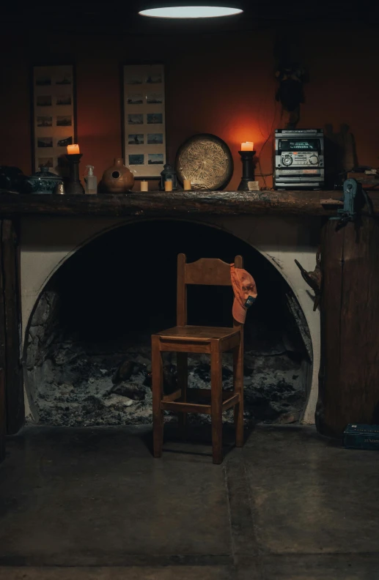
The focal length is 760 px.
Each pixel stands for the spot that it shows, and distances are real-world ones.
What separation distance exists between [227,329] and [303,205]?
2.93 ft

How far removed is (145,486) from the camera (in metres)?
3.91

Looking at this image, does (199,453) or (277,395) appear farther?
(277,395)

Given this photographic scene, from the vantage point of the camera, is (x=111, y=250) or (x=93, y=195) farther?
(x=111, y=250)

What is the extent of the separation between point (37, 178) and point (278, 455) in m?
2.26

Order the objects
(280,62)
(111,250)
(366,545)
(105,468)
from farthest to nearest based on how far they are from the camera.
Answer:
(111,250)
(280,62)
(105,468)
(366,545)

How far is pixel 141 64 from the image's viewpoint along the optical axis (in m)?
5.10

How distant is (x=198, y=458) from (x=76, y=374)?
1786mm

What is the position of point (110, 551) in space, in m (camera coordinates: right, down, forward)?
(-0.33, 1.10, 3.18)

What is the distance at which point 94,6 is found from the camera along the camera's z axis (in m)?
4.75

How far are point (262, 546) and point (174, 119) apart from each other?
298cm

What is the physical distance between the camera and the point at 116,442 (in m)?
4.62

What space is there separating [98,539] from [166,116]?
2.92m

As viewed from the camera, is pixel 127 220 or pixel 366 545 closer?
pixel 366 545

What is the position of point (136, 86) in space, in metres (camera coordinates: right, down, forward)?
(-0.36, -1.37, 5.11)

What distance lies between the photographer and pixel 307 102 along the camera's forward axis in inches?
198

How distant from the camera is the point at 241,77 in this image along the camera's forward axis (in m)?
5.08

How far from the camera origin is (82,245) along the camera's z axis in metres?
4.94

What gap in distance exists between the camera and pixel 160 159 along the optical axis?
5152 millimetres

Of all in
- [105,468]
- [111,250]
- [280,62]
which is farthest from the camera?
[111,250]

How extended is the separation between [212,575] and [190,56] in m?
3.43

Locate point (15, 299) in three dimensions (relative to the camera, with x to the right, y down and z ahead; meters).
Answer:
(-1.11, 0.06, 4.83)

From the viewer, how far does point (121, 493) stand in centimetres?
381
